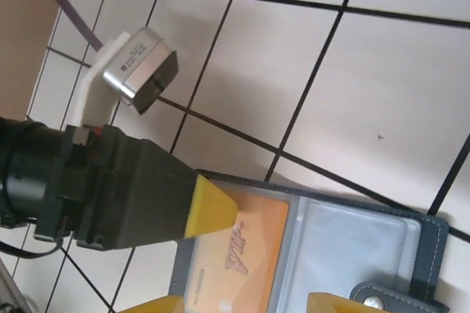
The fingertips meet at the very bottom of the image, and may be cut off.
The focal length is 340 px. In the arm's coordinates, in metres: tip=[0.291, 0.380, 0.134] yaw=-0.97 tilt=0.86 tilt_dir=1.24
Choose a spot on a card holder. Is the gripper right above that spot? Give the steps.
Card holder: at (351, 252)
Spot straight below the gripper: (360, 282)
Offset right in the image ≈ -0.005 m
Offset up in the image ≈ 0.016 m
Image right, in the arm's axes = (cos(yaw), sin(yaw)) = (cos(-0.97), sin(-0.97)) = (0.565, -0.825)
Image up, in the arm's axes = (-sin(yaw), cos(yaw)) = (0.825, 0.565)
Move = offset right × image right + offset up × image up = -0.005 × (0.565, -0.825) + 0.016 × (0.825, 0.565) = (0.010, 0.013) m
New position = tip + move = (0.291, 0.380) + (0.010, 0.013) = (0.301, 0.393) m
Length of the move = √(0.010² + 0.013²) = 0.016 m
Lined up (within 0.02 m)? 0.016 < 0.02, so yes
